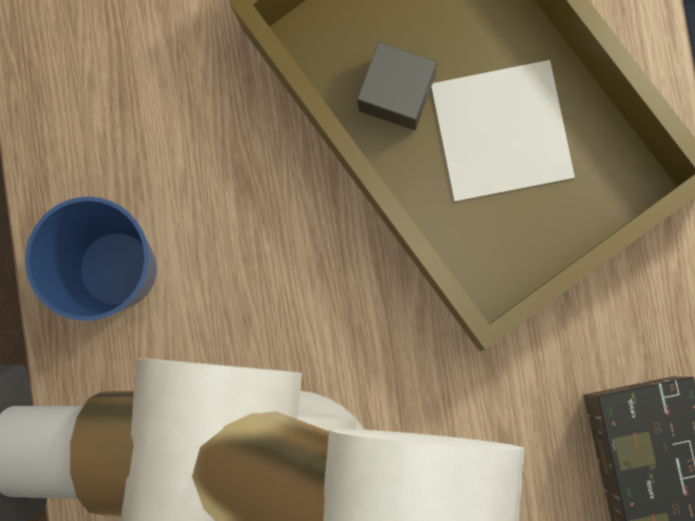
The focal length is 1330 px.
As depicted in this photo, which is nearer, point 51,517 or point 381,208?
point 381,208

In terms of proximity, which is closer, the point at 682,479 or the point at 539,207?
the point at 682,479

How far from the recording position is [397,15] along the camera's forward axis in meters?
0.992

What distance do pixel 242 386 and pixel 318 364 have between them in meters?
0.268

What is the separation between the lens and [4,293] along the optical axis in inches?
66.69

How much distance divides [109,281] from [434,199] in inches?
9.80

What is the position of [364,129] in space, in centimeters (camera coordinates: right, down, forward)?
(1.3, -9.7, 98.6)

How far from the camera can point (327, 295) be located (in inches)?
38.59

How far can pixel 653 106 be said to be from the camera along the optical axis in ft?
2.973

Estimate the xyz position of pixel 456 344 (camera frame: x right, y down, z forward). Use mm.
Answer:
(80, 62, 973)

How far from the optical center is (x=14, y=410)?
2.575 ft

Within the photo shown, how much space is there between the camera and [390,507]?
59.6cm

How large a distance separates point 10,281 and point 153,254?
0.813m

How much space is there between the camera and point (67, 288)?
94.7cm

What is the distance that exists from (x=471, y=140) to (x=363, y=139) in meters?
0.080

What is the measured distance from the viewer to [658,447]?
0.888 metres
